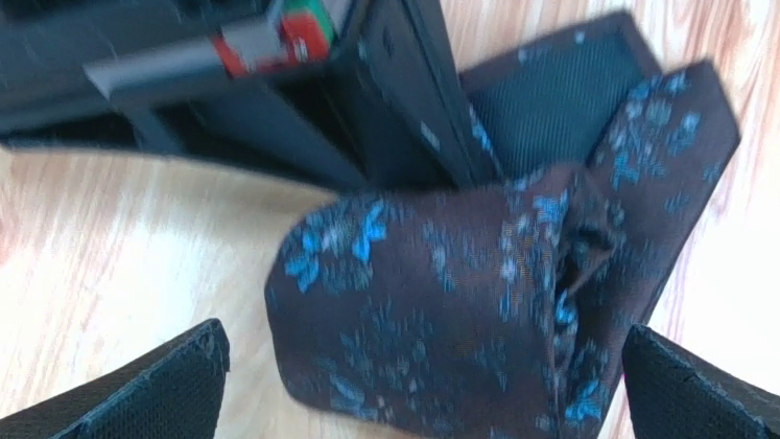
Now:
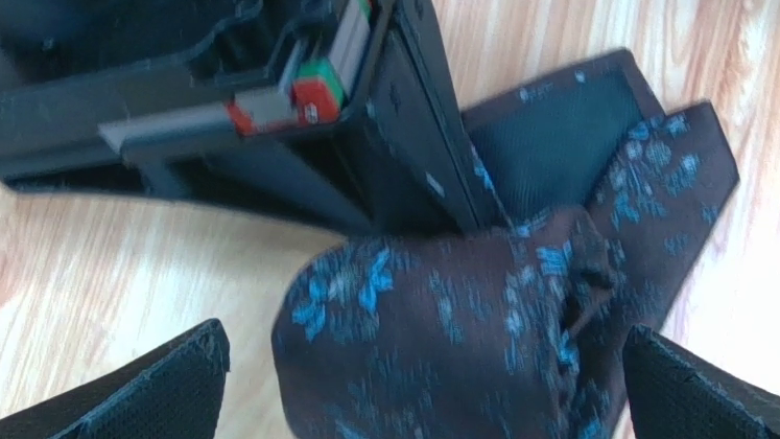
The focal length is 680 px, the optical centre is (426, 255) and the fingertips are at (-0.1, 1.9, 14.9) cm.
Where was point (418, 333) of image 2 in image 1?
[412, 281]
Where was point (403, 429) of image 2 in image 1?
[397, 382]
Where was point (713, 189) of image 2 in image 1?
[714, 149]
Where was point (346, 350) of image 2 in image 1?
[339, 301]
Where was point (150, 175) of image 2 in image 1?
[140, 125]
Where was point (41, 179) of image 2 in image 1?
[33, 133]
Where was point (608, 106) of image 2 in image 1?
[607, 66]
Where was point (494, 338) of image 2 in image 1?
[488, 285]
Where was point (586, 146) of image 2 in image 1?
[585, 107]
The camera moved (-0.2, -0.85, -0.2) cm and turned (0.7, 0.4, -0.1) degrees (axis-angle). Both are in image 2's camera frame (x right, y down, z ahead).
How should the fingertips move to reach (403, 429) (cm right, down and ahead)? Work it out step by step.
Same point in image 1: (397, 382)
Lens distortion: small
Without the rotation = (397, 382) rotated by (-0.7, -0.4, 0.1) degrees = (392, 391)
Shift in y = 391 - 429 = -38 px
Pixels from centre = 391 - 255 = 136 px
Depth = (focal length × move down - pixels from centre × move ahead) / shift = (680 × (-0.85) - 136 × (-0.2)) / (-38) = (-578 - (-27.2)) / (-38) = -550.8 / (-38) = 14.5 cm
Right of the camera = (x - centre x) × depth / focal length = (403 - 426) × 14.5 / 680 = -0.5 cm
Down from the camera = (y - centre y) × depth / focal length = (429 - 255) × 14.5 / 680 = 3.7 cm
Offset = (right, down, depth) - fingertips = (-0.5, 3.7, 14.5) - (-0.1, 1.9, 14.9) = (-0.4, 1.8, -0.4) cm
If I closed now, would that point be between the fingertips? yes
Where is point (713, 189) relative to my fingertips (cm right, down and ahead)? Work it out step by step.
Same point in image 1: (714, 149)
Lens distortion: small
Without the rotation = (714, 149) rotated by (-0.7, -0.4, 0.1) degrees = (708, 158)
Shift in y = 158 - 189 = -31 px
Pixels from centre = 158 - 255 = -97 px
Depth = (focal length × move down - pixels from centre × move ahead) / shift = (680 × (-0.85) - (-97) × (-0.2)) / (-31) = (-578 - 19.4) / (-31) = -597.4 / (-31) = 19.3 cm
Right of the camera = (x - centre x) × depth / focal length = (713 - 426) × 19.3 / 680 = 8.1 cm
Down from the camera = (y - centre y) × depth / focal length = (189 - 255) × 19.3 / 680 = -1.9 cm
Offset = (right, down, depth) - fingertips = (8.1, -1.9, 19.3) - (-0.1, 1.9, 14.9) = (8.2, -3.8, 4.4) cm
If I closed now, would that point be between the fingertips? no
